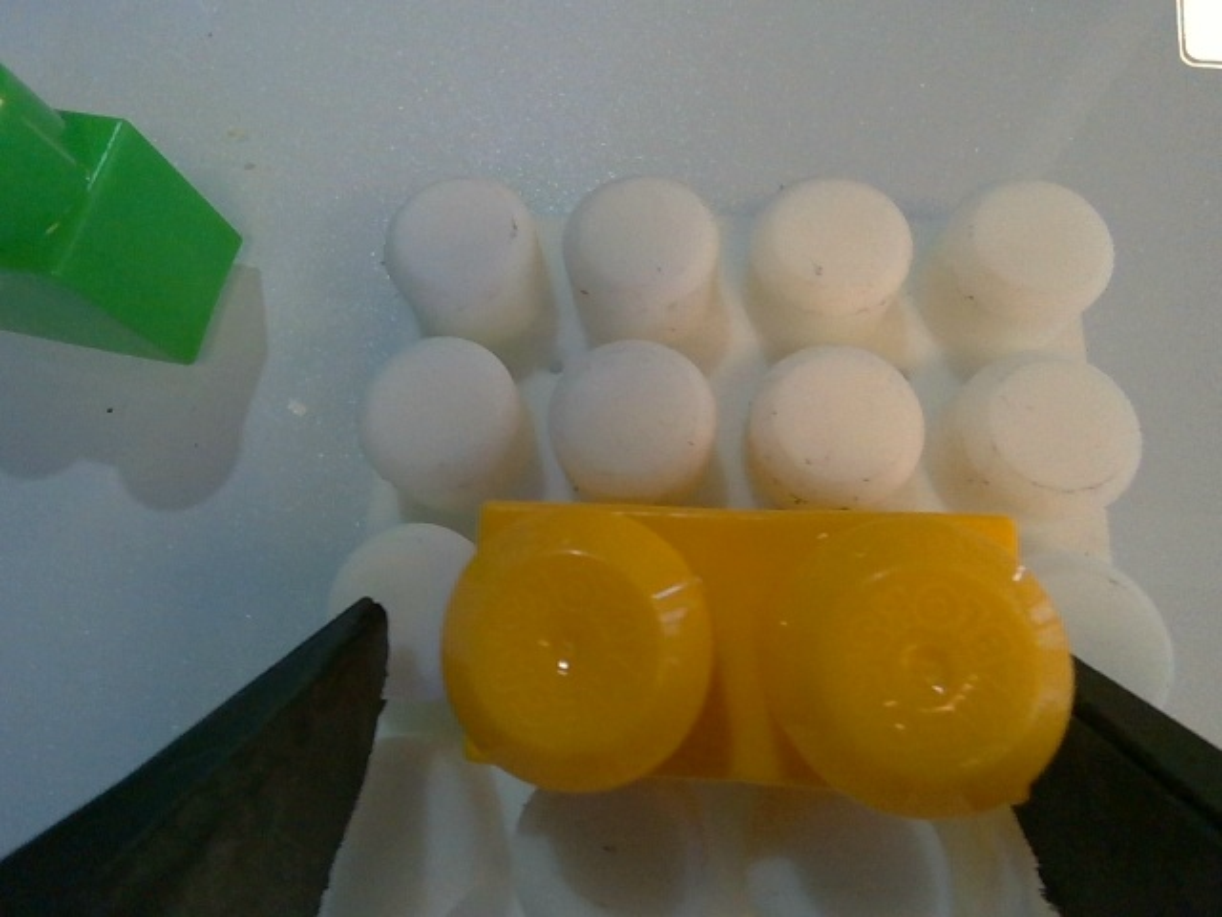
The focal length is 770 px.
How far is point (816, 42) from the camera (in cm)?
17.1
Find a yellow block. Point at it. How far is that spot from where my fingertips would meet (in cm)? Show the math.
Where the fingertips would meet: pixel (675, 628), depth ≈ 10.2 cm
Yellow block: pixel (875, 658), depth ≈ 6.8 cm
Forward = object depth - fingertip depth = 6.8 - 10.2 = -3.4 cm
Right of the fingertips ≈ 1.5 cm
Down from the fingertips ≈ -0.4 cm
Total distance = √(forward² + right² + down²) = √((-3.4)² + 1.5² + (-0.4)²) = 3.7 cm
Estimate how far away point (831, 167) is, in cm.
16.2
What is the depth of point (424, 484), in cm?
12.2
